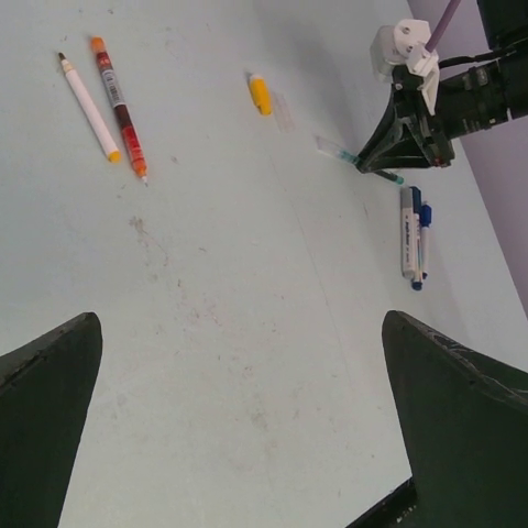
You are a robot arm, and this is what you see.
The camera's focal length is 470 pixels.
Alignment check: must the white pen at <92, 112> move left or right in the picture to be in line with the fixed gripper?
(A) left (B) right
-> B
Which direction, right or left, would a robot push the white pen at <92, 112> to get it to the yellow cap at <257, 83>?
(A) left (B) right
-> B
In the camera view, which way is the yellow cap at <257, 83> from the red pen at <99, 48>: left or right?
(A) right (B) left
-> A
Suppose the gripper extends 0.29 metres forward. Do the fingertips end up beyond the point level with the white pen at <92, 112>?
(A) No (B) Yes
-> B
